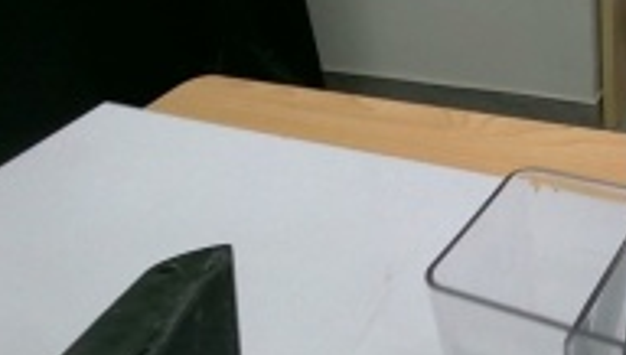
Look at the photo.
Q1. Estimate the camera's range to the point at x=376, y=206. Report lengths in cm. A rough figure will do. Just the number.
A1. 40

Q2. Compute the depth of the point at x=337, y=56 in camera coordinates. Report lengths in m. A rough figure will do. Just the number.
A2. 1.85

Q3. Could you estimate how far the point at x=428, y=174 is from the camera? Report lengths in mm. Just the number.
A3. 417

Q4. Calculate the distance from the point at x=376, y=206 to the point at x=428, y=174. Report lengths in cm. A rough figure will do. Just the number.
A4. 4

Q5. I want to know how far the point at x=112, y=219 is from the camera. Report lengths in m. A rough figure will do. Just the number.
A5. 0.47

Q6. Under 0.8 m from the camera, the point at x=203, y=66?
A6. no

